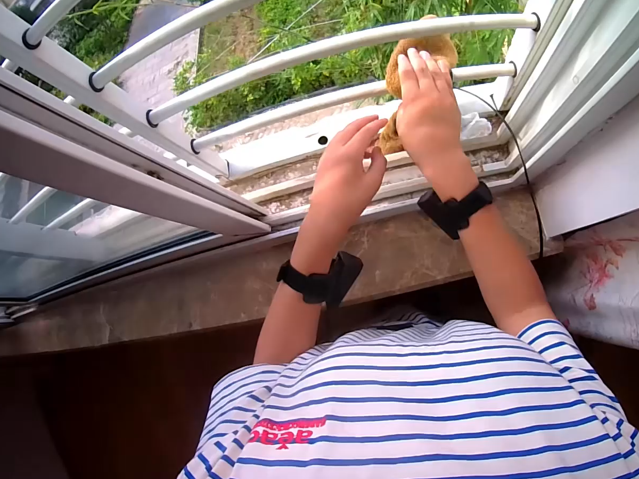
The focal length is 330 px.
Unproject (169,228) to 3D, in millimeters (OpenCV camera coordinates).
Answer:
(-248, -19, 498)

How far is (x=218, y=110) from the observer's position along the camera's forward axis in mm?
5591

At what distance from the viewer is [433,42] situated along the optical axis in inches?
14.71

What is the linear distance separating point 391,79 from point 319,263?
242mm

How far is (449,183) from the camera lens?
0.34 metres

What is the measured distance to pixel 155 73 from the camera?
21.448 feet

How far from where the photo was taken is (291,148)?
517 mm

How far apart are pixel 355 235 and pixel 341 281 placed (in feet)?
0.33

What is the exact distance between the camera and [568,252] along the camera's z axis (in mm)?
475

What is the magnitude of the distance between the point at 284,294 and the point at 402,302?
753 mm

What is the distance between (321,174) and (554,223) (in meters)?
0.34

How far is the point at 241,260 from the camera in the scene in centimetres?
52.2

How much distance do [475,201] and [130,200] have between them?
0.35 m

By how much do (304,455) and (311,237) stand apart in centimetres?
22.3

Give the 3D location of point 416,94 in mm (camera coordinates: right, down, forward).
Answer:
(104, -165, 330)

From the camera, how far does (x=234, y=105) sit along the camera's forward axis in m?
5.46

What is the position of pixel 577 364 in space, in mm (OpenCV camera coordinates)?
(239, 118, 220)

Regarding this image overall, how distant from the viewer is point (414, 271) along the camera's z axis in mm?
453
